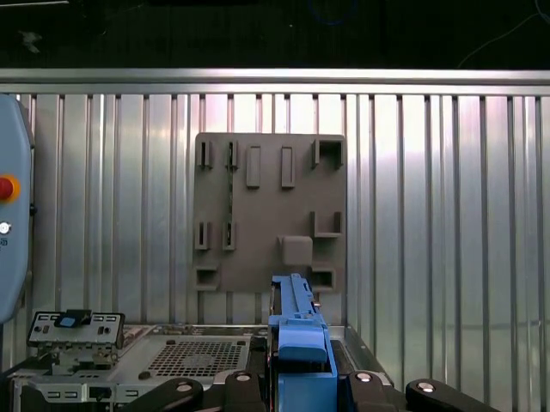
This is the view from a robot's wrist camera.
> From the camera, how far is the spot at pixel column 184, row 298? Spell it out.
Eighteen inches
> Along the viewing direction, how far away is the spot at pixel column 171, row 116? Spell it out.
Nineteen inches
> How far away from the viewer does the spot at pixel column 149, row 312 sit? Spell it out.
Eighteen inches
